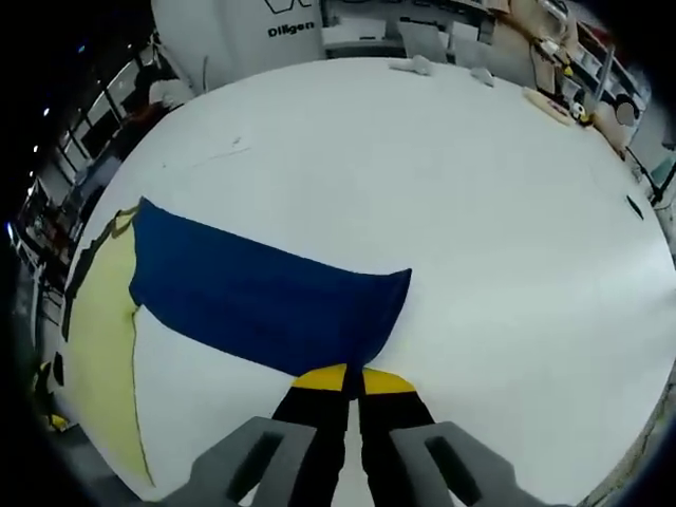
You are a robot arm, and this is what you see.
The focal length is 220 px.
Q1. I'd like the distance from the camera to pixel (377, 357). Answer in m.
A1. 0.15

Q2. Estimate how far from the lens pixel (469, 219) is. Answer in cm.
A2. 19

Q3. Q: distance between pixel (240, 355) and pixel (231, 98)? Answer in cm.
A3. 66

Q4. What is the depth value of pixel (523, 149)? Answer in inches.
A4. 10

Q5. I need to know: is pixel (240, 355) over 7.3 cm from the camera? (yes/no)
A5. Yes.

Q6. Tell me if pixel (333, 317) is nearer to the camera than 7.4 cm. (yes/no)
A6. No.

